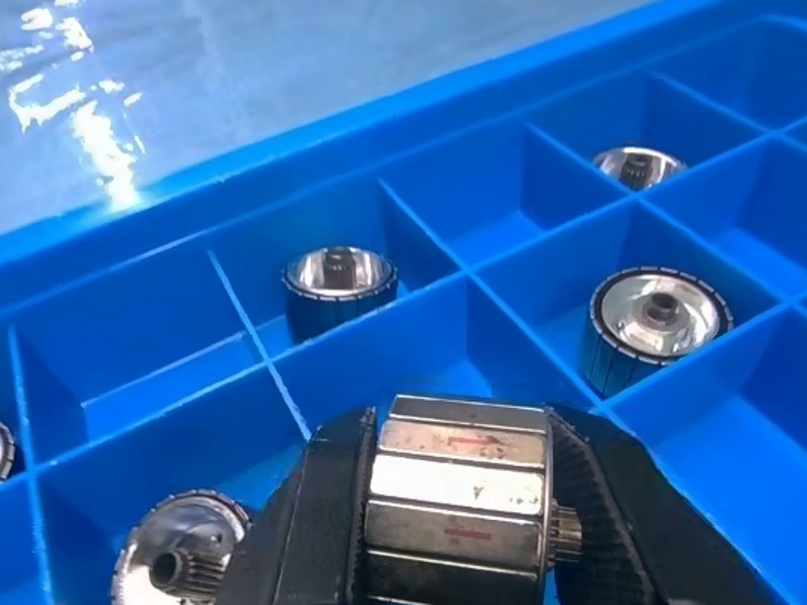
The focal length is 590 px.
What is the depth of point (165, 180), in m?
0.155
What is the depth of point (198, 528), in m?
0.124
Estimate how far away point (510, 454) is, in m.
0.079
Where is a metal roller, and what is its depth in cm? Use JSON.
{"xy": [653, 314], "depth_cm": 14.9}
